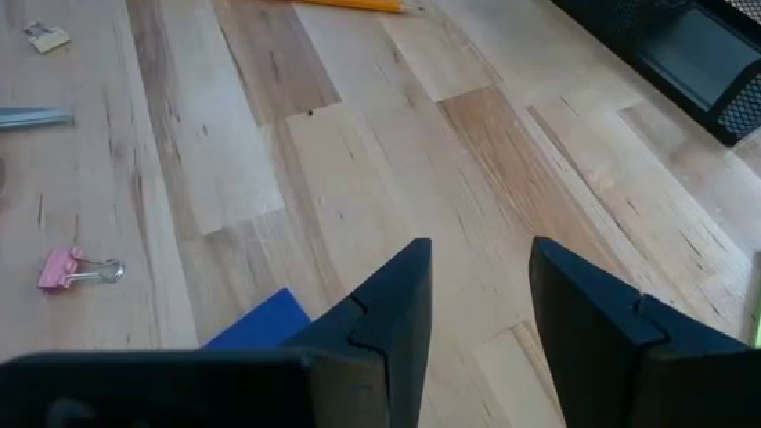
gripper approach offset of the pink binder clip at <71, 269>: 4.9 centimetres.
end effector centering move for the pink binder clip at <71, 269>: 15.2 centimetres to the left, then 3.4 centimetres down.
